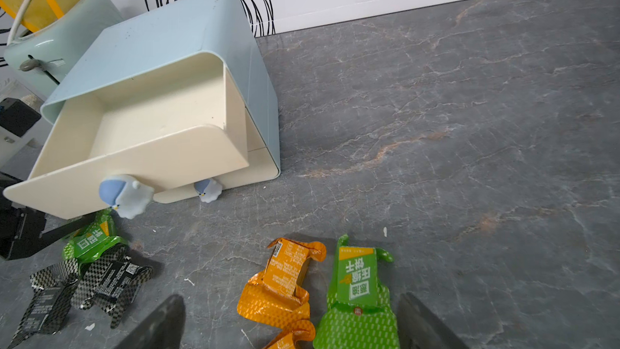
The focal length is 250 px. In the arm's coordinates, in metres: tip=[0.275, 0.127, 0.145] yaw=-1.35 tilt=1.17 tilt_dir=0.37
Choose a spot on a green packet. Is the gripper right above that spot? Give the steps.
Green packet: pixel (357, 329)
Spot straight below the gripper: (344, 337)
Offset right in the image: about 0.009 m
Offset up in the image: about 0.005 m
Image right, in the arm's axes = (cos(yaw), sin(yaw)) = (cos(-1.35), sin(-1.35)) = (0.219, -0.976)
Image up, in the arm's axes = (-sin(yaw), cos(yaw)) = (0.976, 0.219)
Move = offset right * image right + offset up * image up = 0.009 * (0.219, -0.976) + 0.005 * (0.976, 0.219) = (0.007, -0.008) m
Goal = tip + move = (0.275, 0.127) + (0.007, -0.008) = (0.282, 0.119) m
Length of the move = sqrt(0.007^2 + (-0.008)^2) = 0.011 m
Lined up (within 0.02 m)? 0.011 < 0.02, so yes
